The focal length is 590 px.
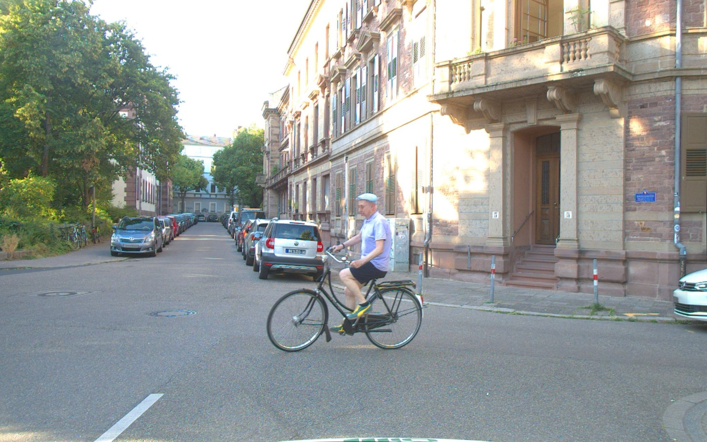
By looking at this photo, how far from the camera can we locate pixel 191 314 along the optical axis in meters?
9.40

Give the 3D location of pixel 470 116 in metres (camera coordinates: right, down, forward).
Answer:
(3.02, -2.61, 16.15)

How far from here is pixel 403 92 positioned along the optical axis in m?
20.1

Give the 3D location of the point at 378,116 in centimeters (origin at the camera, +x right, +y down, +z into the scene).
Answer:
(74, -373, 2300)

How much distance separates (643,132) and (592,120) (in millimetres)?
1172

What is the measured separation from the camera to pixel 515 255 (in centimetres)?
1557

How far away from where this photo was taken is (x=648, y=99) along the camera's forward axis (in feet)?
43.0

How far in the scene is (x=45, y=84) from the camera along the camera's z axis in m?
27.9

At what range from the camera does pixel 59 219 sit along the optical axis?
27978 millimetres

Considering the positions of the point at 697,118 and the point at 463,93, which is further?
the point at 463,93

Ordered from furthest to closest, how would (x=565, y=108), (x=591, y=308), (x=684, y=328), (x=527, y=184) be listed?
(x=527, y=184) > (x=565, y=108) > (x=591, y=308) > (x=684, y=328)

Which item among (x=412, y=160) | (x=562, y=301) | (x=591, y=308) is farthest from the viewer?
(x=412, y=160)

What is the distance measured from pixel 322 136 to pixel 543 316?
80.4ft

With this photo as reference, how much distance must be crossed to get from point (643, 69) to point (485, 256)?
18.7ft

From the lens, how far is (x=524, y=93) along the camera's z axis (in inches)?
574

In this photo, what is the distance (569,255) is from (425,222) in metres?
4.91

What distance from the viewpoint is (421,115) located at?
17.9 m

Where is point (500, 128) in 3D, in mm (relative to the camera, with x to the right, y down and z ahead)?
(3653, -2199, 15387)

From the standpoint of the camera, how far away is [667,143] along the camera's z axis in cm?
1285

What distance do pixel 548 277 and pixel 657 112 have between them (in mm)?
4399

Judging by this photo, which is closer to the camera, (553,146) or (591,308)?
(591,308)

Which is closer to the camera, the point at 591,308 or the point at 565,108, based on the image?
the point at 591,308

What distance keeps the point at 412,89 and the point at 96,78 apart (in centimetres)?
2000
